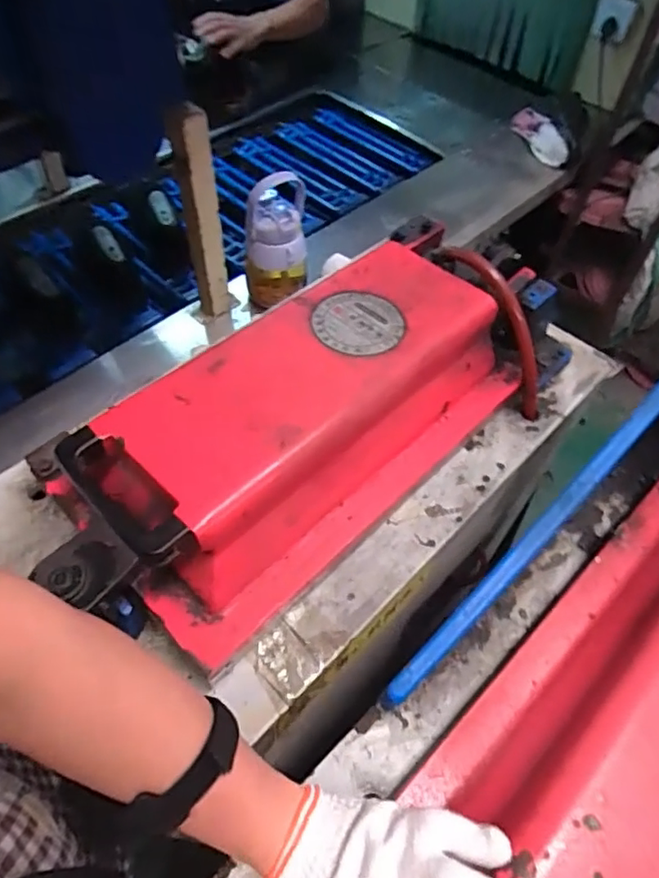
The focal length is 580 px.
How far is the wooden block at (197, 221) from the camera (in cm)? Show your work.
Edge pixels: (183, 102), (212, 318)
Physical span ≈ 32.9 cm
Span in the image = √((212 − 183)² + (318 − 102)²) = 218 px
Depth = focal length × physical span ÷ span in the image = 580 × 32.9 ÷ 218 = 87.5 cm
